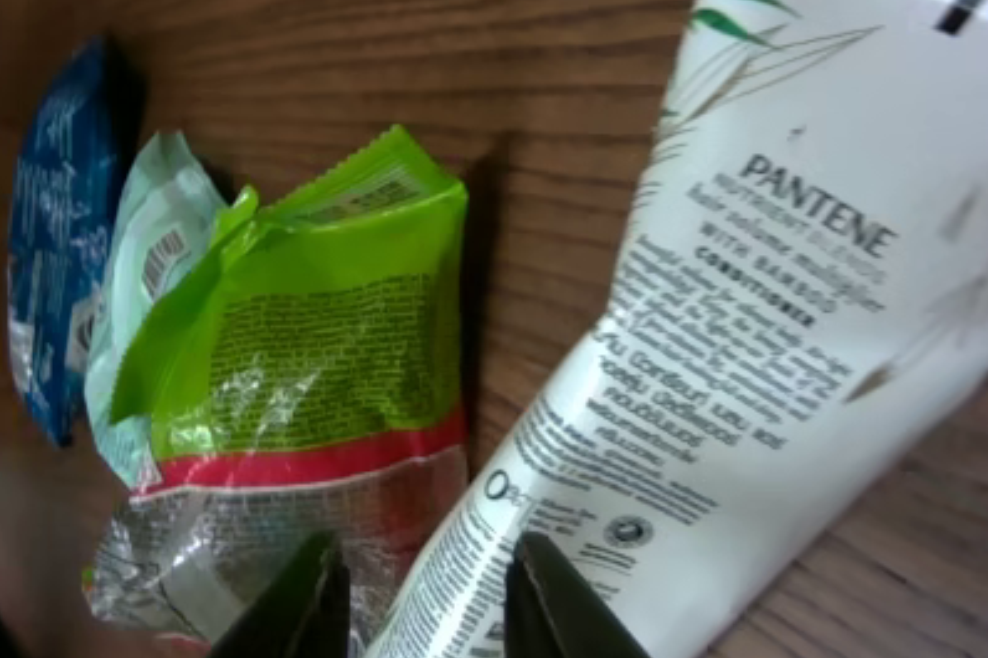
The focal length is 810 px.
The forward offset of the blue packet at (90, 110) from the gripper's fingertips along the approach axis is 248 millimetres.
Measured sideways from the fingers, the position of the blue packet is 135 millimetres left.
